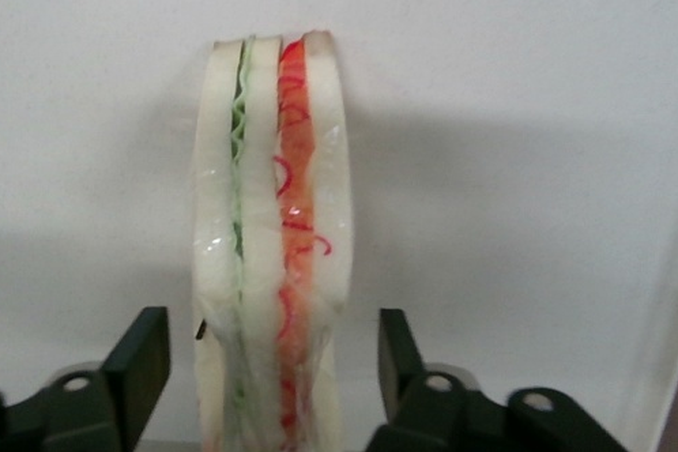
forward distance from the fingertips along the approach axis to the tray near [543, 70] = 0.066 meters
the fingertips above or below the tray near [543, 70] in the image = below
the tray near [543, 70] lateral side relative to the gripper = right
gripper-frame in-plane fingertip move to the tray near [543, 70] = right by 0.106 meters, then up by 0.079 meters
